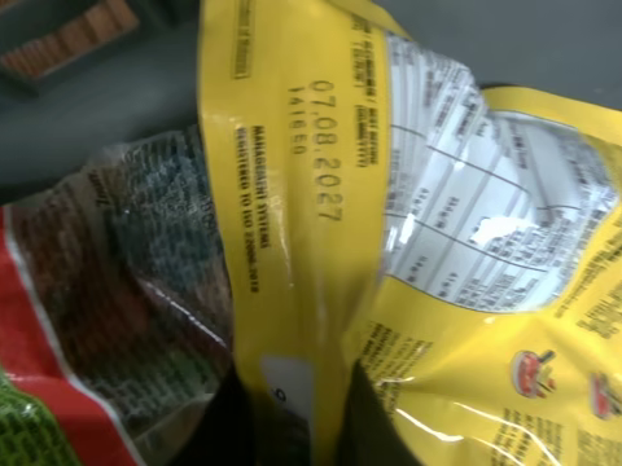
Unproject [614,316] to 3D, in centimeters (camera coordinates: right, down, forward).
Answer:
(8.1, 2.2, 11.5)

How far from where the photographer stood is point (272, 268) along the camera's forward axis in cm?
7.5

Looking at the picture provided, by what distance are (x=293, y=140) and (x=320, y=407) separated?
1.86 inches

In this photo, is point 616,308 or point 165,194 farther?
point 616,308

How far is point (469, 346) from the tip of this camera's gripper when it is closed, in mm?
47

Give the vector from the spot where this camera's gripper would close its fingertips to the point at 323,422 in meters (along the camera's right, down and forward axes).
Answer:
(0.008, -0.003, -0.027)

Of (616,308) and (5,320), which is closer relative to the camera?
(5,320)

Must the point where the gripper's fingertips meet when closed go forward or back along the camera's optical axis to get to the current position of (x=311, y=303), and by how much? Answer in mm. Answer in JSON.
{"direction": "back", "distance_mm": 19}

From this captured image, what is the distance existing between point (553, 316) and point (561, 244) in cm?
2.3

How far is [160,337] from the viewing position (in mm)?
92

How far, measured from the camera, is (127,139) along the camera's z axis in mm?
100

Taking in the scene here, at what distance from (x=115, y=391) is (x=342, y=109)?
0.074 meters

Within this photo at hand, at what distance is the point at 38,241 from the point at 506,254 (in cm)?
10.1

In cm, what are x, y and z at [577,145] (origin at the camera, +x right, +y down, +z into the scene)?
(6.6, -2.2, 10.7)

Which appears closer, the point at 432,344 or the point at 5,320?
the point at 5,320

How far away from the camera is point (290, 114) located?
0.242 ft

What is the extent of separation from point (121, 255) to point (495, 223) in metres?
0.082

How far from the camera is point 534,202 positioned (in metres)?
0.097

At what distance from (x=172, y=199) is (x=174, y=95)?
28mm

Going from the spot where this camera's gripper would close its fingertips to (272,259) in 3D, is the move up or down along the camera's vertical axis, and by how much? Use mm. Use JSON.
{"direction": "up", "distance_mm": 29}

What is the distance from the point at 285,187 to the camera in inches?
2.92

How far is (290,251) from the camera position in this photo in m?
0.075

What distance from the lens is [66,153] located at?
98 mm

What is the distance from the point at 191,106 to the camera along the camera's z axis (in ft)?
0.323

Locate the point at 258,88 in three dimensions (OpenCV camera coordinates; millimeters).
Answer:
(-9, -25, 74)
